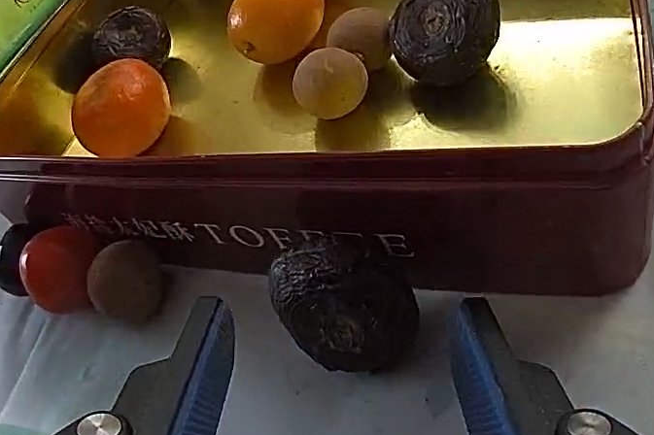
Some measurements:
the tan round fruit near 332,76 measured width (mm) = 25
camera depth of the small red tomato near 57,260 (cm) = 17.2
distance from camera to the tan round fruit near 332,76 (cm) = 19.3
